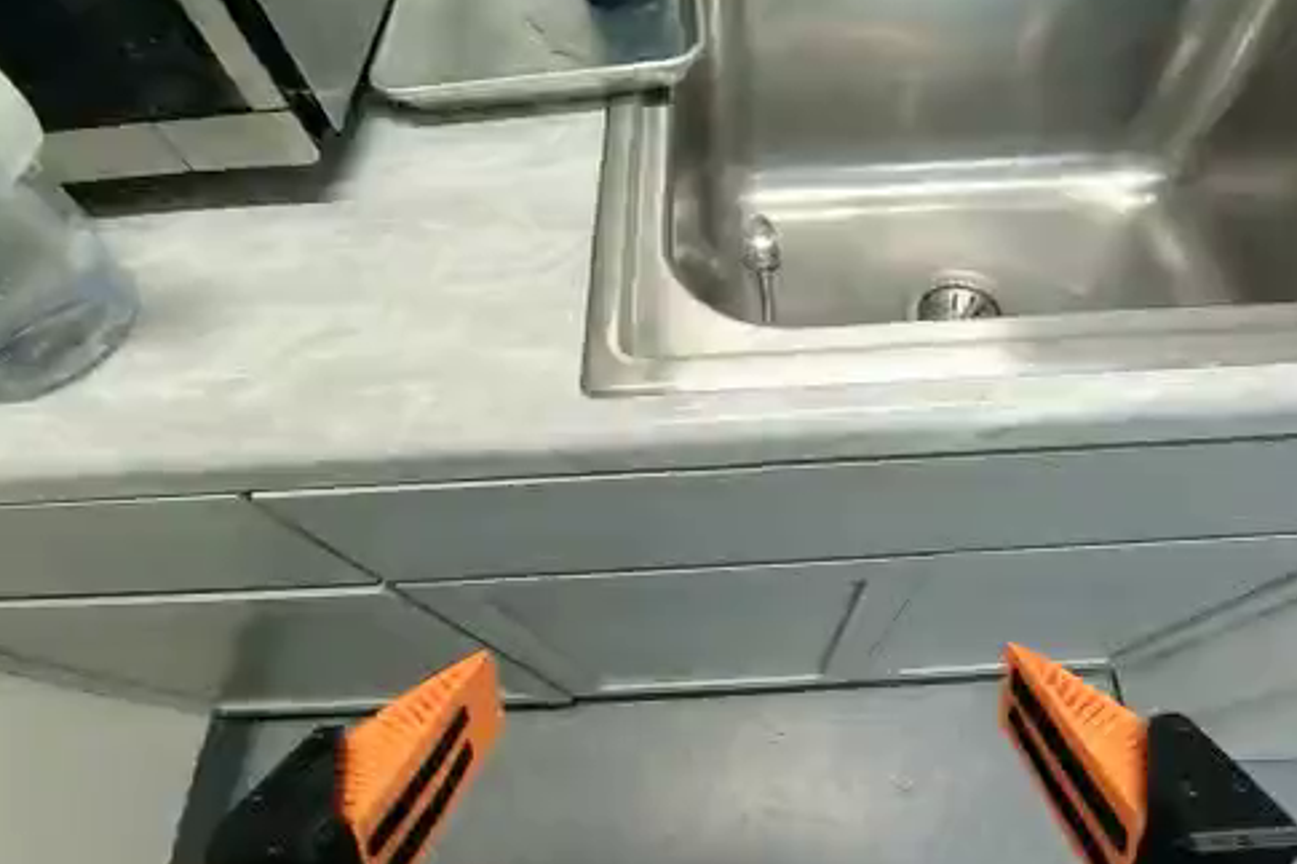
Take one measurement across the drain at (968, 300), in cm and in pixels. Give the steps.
Physical size ≈ 7.1 cm
Edge pixels: (918, 300), (996, 300)
Size in the image = 996 − 918 = 78 px
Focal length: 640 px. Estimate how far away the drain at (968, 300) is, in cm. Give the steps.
Depth = focal length × physical size / size in the image = 640 × 7.1 / 78 = 58.3 cm
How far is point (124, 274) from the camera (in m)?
0.377
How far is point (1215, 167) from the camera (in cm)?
57.7
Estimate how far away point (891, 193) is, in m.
0.627
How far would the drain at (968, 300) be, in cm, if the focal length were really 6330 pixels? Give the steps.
Depth = focal length × physical size / size in the image = 6330 × 7.1 / 78 = 576.2 cm
